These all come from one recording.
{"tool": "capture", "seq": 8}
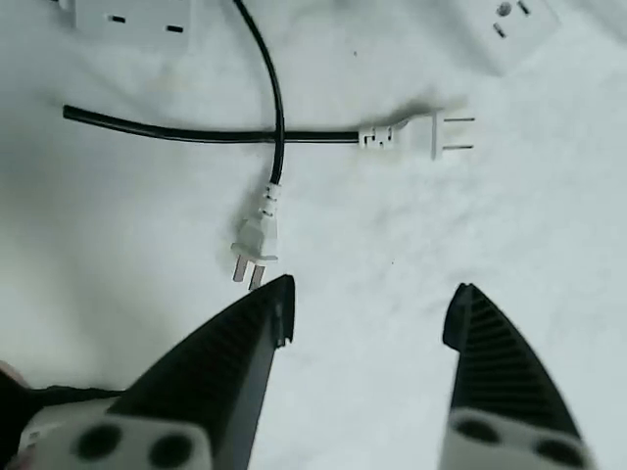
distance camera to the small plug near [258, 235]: 22.5 cm.
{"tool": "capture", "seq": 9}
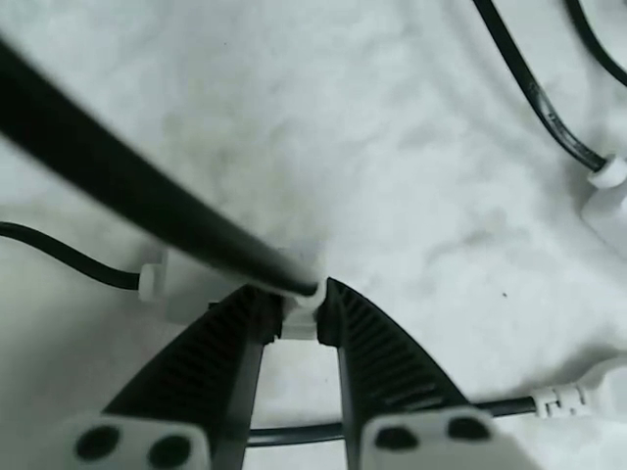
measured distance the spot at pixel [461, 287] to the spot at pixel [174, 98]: 11.1 cm.
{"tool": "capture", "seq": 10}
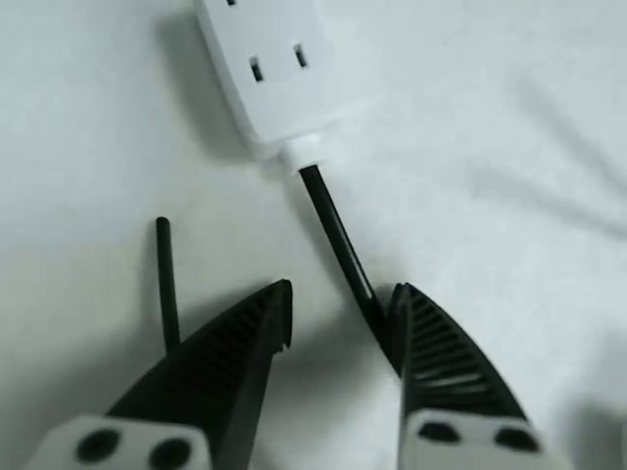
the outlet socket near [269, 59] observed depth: 13.2 cm.
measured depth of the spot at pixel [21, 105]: 14.5 cm.
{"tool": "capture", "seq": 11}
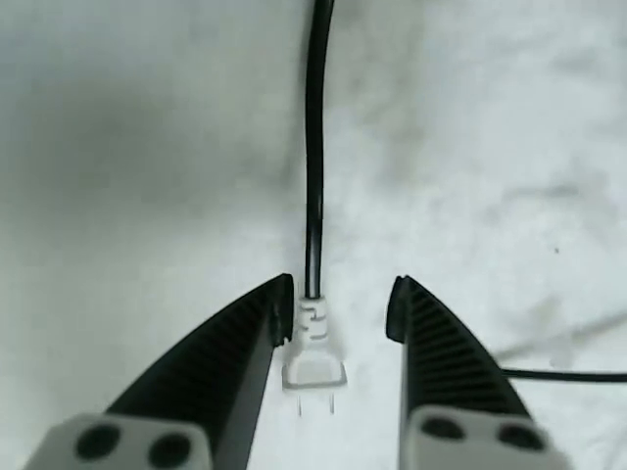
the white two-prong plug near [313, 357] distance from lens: 16.9 cm.
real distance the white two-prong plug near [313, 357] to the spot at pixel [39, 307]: 10.0 cm.
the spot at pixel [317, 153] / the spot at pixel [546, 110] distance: 7.3 cm.
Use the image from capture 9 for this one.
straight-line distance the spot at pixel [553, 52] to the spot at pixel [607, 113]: 2.7 cm.
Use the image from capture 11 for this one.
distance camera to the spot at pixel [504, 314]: 16.5 cm.
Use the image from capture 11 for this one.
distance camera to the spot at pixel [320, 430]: 18.2 cm.
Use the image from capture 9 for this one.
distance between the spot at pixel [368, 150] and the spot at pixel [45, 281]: 10.8 cm.
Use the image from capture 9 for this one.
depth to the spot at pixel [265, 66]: 14.6 cm.
